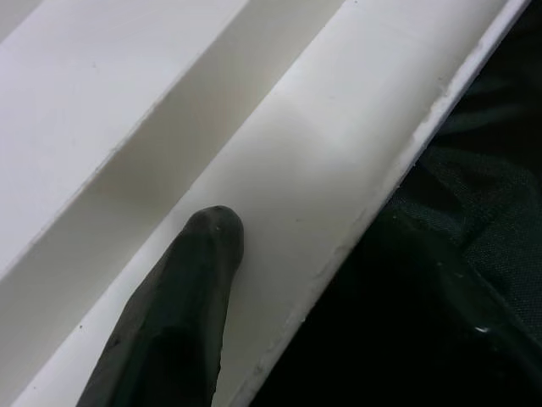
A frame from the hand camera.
Please report the distance between the lens and the point at (310, 170). Answer in a sentence. Answer: The point at (310, 170) lies at roughly 4.6 inches from the camera.
How long would a straight line from the point at (125, 142) to the point at (310, 170) be? Answer in a sentence. Answer: Between the point at (125, 142) and the point at (310, 170), the distance is 2.3 inches.
I need to know which of the point at (383, 40) and the point at (125, 142) is farther from the camera. Answer in a sentence. Answer: Between the point at (383, 40) and the point at (125, 142), the more distant from the lens is the point at (383, 40).
Taking depth into account, what's the distance between the point at (383, 40) and the point at (302, 52)? Answer in a sentence. Answer: The distance separating the point at (383, 40) and the point at (302, 52) is roughly 1.2 inches.
Please tell me the depth of the point at (302, 52) as seen from the camera. Answer in a sentence. Answer: The image puts the point at (302, 52) at a depth of 5.1 inches.
Range to the point at (453, 188)? Tell me briefly. Answer: The point at (453, 188) sits 4.0 inches from the camera.
How far back from the lens is the point at (351, 78)? Use a full sentence. Answer: The distance from the camera to the point at (351, 78) comes out to 4.9 inches.
What's the depth of the point at (284, 77) in this frame? Answer in a sentence. Answer: From where the picture was taken, the point at (284, 77) is about 5.0 inches away.
